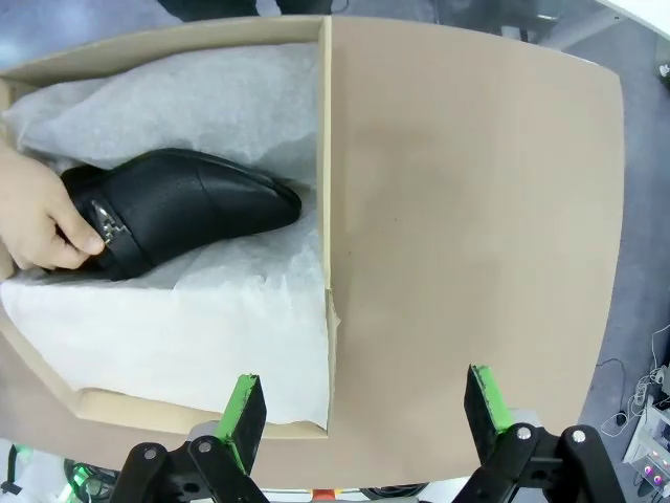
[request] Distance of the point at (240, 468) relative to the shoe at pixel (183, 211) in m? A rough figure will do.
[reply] 0.24
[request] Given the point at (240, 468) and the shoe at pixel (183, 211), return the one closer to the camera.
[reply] point at (240, 468)
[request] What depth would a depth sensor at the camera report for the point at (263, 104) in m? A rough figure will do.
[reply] 0.29
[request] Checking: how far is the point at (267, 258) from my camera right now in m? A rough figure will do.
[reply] 0.29
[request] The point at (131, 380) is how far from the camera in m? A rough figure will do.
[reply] 0.38
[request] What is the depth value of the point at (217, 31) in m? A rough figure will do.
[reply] 0.25
